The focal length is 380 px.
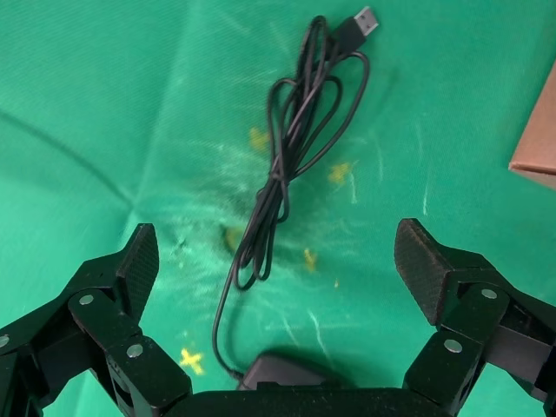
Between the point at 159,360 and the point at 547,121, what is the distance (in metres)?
0.29

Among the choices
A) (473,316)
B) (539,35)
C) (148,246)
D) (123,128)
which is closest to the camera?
(473,316)

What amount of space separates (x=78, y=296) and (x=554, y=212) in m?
0.34

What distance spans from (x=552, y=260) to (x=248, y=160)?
0.27 metres

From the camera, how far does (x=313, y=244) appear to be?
24.5 centimetres

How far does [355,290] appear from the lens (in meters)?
0.26

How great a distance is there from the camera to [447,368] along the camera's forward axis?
0.08 metres

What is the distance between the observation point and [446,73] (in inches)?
9.69

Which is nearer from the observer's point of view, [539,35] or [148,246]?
[148,246]

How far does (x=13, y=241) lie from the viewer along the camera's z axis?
18.6 cm

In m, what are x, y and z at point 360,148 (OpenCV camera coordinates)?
(0.050, -0.037, 0.239)

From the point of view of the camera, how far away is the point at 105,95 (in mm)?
184

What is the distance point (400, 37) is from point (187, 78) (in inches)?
5.07

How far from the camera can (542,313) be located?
0.326ft

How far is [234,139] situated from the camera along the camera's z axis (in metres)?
0.21

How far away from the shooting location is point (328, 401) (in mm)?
67

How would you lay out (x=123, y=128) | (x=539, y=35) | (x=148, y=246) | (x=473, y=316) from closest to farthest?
(x=473, y=316)
(x=148, y=246)
(x=123, y=128)
(x=539, y=35)

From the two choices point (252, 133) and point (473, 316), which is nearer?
point (473, 316)

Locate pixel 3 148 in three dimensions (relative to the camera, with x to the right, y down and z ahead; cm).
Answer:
(-13.4, -2.9, 17.5)

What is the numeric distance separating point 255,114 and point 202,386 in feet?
0.58

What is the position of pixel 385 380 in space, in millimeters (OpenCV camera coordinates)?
(82, 132, 294)

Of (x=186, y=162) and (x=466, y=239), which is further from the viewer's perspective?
(x=466, y=239)

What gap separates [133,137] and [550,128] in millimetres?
263
